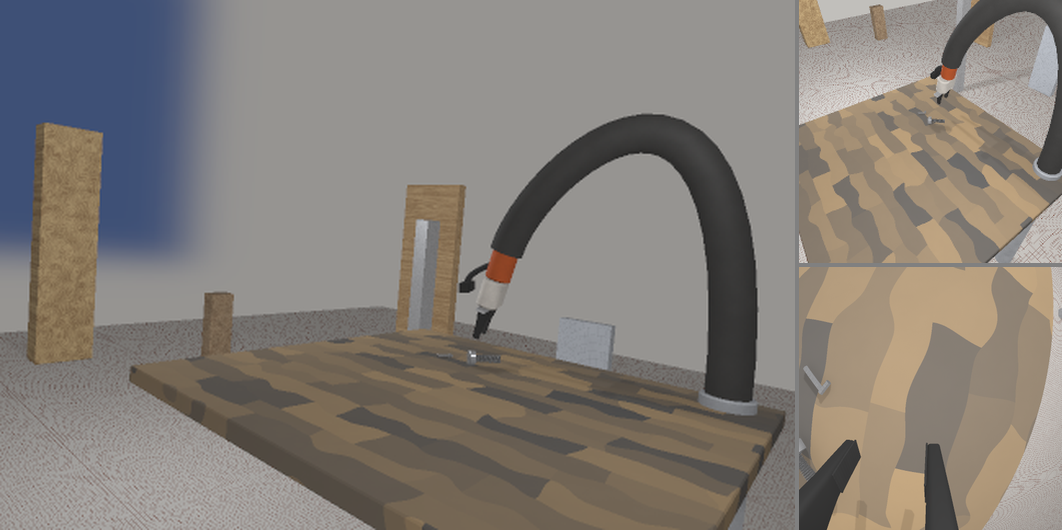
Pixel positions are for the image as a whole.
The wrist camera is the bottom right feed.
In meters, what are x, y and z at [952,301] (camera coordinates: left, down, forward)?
(-0.021, -0.090, 0.130)

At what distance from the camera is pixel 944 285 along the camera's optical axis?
127 mm

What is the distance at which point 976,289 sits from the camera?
130 mm

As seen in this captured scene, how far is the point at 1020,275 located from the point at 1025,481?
140.8 centimetres

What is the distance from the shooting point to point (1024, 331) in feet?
0.453

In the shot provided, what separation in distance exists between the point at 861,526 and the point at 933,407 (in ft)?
0.599

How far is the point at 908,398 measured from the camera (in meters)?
0.136

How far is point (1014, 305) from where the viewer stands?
5.29 inches

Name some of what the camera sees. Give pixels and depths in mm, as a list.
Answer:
- hex key (816,381): 123 mm

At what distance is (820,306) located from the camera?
0.119 meters

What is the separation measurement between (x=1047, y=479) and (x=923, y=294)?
5.479 feet

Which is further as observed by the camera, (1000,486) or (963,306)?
(1000,486)

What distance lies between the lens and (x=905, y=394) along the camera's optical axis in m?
0.135

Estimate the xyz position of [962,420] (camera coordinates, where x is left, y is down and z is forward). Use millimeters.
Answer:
(-29, 20, 142)

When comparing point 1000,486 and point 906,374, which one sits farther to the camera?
point 1000,486

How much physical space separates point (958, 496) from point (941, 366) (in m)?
0.137

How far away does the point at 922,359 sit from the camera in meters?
0.133
